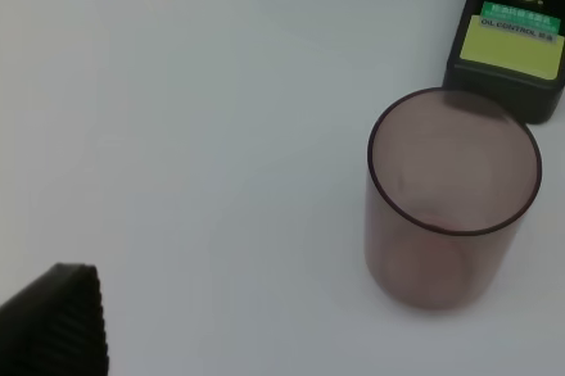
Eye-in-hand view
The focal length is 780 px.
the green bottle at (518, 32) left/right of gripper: right
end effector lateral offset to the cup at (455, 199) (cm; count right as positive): 6
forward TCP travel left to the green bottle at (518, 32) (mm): 309
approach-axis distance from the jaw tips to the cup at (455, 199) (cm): 23
